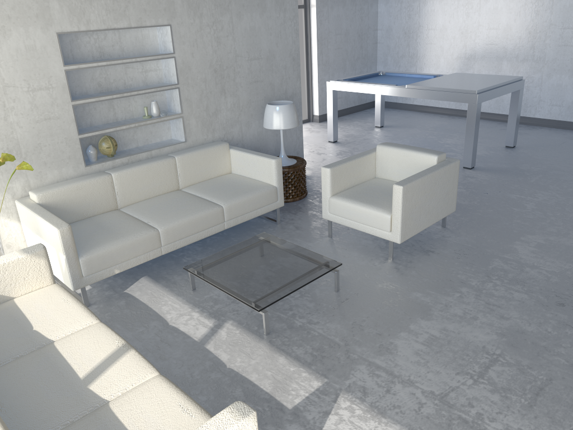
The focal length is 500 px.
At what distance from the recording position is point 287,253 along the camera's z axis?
3428 millimetres

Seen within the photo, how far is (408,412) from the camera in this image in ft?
7.54

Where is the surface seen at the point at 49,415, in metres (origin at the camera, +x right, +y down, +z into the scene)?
(-0.90, 0.76, 1.89)

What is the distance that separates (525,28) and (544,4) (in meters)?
0.37

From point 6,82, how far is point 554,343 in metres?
3.76

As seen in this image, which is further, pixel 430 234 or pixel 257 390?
pixel 430 234

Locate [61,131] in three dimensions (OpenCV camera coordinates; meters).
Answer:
(-1.67, -0.62, 3.67)

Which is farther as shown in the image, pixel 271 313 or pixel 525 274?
pixel 525 274

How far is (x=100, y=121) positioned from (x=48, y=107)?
0.54m

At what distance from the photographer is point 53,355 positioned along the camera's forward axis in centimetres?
221

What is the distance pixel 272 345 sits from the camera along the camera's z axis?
2.80 m

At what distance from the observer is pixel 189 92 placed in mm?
4351

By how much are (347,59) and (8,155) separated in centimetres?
611

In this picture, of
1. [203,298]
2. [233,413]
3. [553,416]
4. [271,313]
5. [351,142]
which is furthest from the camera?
[351,142]

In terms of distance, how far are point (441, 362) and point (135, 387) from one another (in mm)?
1541

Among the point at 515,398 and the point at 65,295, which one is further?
the point at 65,295

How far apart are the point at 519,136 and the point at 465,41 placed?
1.83 m

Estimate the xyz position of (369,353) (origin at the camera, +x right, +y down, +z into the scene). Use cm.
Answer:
(45, 75, 270)

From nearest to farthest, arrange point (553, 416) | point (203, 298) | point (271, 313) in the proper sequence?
1. point (553, 416)
2. point (271, 313)
3. point (203, 298)

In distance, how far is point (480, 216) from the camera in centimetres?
429

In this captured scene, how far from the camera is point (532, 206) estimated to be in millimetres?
4448

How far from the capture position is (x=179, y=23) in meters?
4.12

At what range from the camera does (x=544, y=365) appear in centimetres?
255
